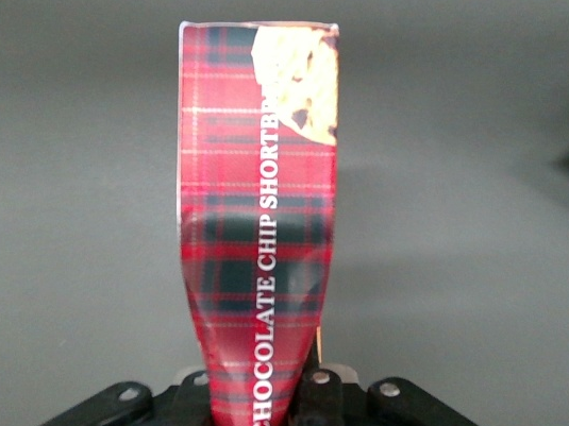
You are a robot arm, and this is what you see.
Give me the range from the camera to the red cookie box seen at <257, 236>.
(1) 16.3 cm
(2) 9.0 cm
(2) 9.0 cm
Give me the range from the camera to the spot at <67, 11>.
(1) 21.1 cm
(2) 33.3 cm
(2) 33.3 cm
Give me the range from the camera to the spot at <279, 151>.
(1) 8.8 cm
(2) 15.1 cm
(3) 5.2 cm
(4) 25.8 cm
(1) 8.8 cm
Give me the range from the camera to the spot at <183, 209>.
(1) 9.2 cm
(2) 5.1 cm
(1) 9.2 cm
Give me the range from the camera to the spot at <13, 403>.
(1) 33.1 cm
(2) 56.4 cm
(1) 33.1 cm
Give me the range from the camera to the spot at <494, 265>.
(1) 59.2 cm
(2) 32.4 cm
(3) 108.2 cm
(2) 32.4 cm
